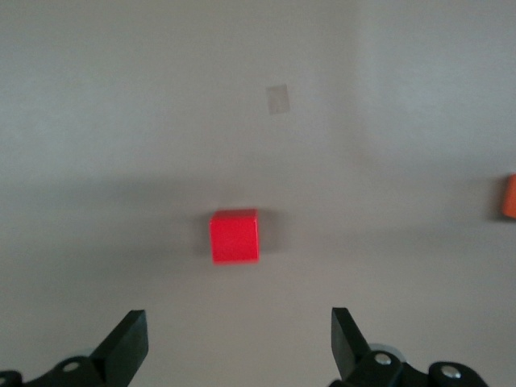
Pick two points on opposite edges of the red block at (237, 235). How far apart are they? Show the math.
Actual size ≈ 4.9 cm
Opposite edges: (211, 237), (258, 235)
Apparent size = √((258 - 211)² + (237 - 235)²) = 47 px
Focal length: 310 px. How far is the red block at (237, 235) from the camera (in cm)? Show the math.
Distance = focal length · actual size / apparent size = 310 · 4.9 / 47 = 32.3 cm
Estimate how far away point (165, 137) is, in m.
0.349
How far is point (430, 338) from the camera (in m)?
0.397
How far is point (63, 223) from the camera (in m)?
0.366
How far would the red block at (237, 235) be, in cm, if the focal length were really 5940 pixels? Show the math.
Distance = focal length · actual size / apparent size = 5940 · 4.9 / 47 = 619.3 cm
